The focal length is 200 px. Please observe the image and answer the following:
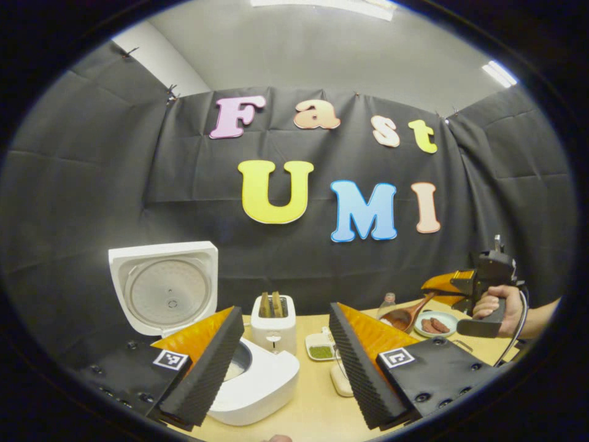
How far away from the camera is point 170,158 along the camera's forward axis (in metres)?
0.846

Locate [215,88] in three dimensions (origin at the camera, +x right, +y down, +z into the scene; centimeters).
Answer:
(-107.3, -213.8, 197.3)

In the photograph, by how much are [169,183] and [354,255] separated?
102.1 centimetres

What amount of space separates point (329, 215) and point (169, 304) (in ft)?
2.519

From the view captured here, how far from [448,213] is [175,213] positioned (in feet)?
5.055

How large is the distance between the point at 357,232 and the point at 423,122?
1.029 m

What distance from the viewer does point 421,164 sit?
3.122ft

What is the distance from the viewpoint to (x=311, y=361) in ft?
1.547

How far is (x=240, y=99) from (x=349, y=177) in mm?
803

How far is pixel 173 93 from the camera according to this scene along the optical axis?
86.5 cm

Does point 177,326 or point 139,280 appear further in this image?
point 177,326

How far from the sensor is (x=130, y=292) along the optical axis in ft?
0.863

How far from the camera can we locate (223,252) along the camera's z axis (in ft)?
2.820

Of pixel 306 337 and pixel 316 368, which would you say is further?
pixel 306 337

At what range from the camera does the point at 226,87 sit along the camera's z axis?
1.983 m

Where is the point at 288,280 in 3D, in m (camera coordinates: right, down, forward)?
(-0.028, 0.319, 0.889)

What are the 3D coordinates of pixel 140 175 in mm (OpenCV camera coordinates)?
(-782, -268, 746)

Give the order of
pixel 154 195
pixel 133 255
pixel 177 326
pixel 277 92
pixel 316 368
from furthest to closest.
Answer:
pixel 277 92
pixel 154 195
pixel 316 368
pixel 177 326
pixel 133 255

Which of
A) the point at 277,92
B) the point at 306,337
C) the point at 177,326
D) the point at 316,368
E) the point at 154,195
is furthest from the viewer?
the point at 277,92

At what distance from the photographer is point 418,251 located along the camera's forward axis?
0.910m

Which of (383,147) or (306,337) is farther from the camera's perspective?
(383,147)

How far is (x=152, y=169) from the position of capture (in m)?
0.825

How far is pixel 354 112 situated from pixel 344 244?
33.53 inches
